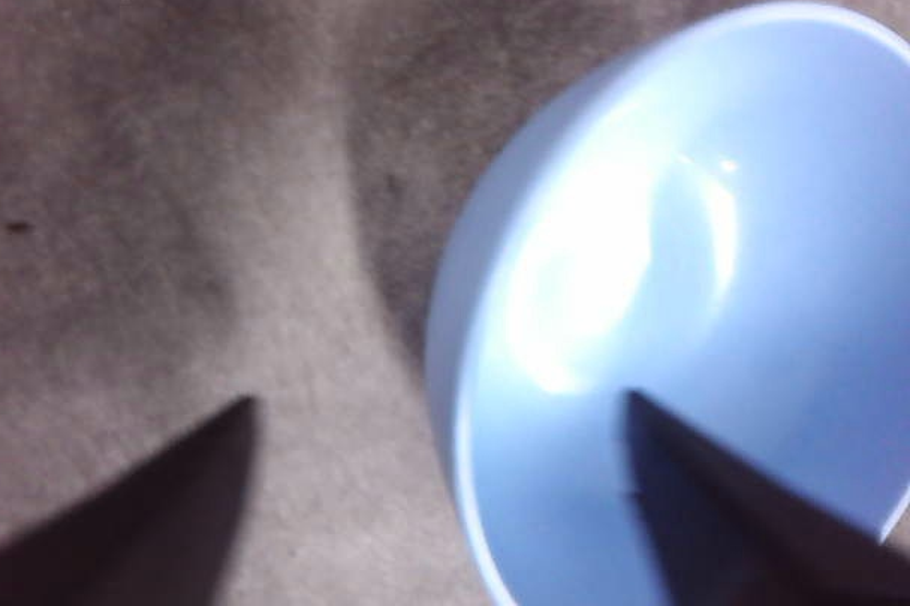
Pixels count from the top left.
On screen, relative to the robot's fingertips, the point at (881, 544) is lower.
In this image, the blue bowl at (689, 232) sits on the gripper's right.
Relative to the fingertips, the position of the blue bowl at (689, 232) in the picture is higher.
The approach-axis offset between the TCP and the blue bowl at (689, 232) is 6.4 cm.
